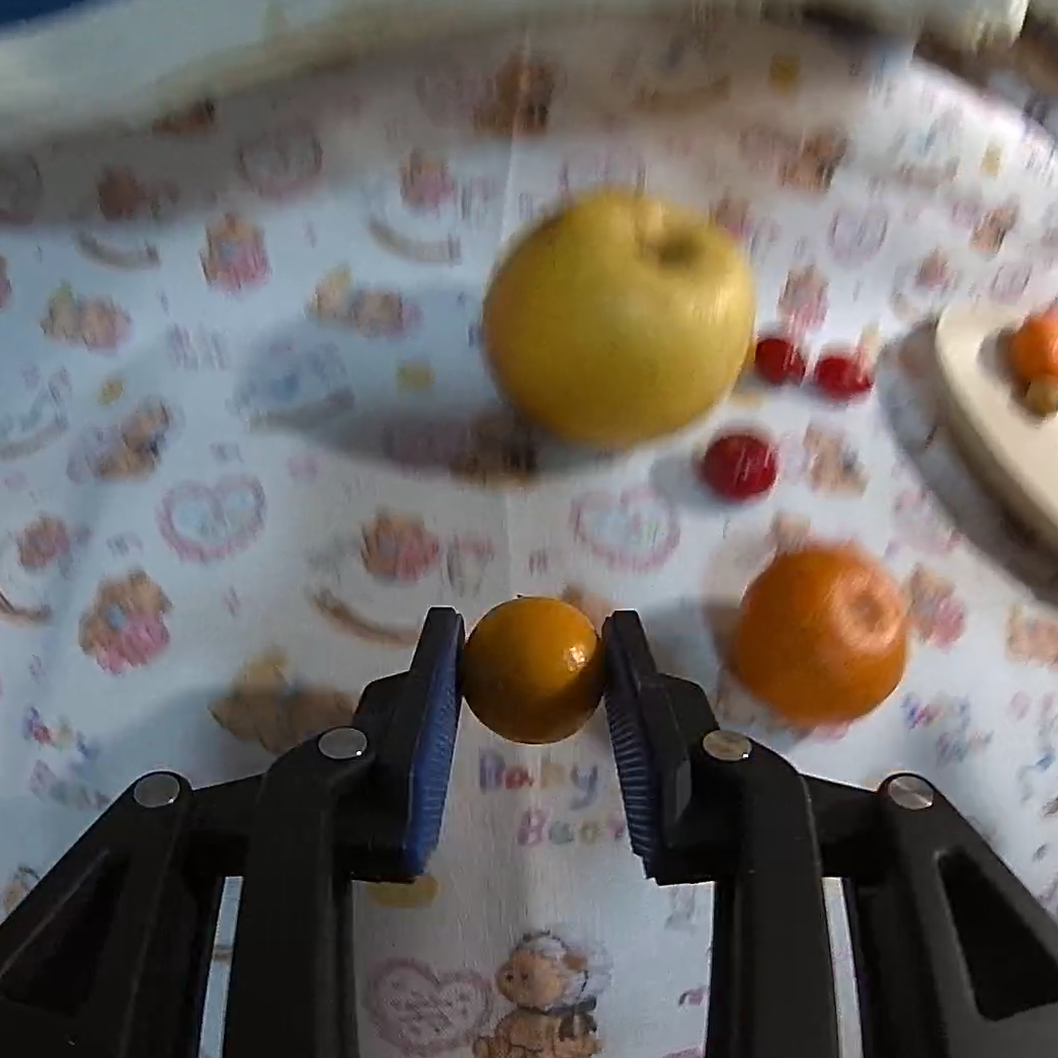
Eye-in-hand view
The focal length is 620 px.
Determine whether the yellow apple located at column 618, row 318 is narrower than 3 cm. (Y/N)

N.

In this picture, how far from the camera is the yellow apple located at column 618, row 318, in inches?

6.5

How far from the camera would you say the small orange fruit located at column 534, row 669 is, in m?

0.103

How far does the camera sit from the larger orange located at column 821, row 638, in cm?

13.2

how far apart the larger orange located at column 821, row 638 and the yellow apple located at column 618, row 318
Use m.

0.099

